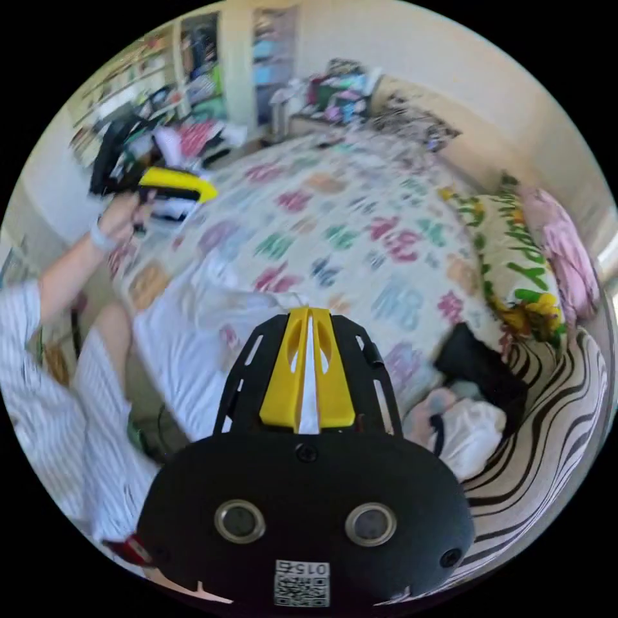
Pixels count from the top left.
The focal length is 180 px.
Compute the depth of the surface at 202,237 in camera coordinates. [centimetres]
Close to 47.5 cm.
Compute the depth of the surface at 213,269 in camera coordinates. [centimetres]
Close to 43.7 cm.
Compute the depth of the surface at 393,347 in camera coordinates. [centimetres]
Close to 38.7 cm.
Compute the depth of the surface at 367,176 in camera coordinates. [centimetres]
Close to 63.4 cm.
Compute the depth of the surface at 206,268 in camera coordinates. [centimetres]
Close to 43.8 cm.
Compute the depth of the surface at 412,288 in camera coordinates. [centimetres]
Close to 44.3 cm.
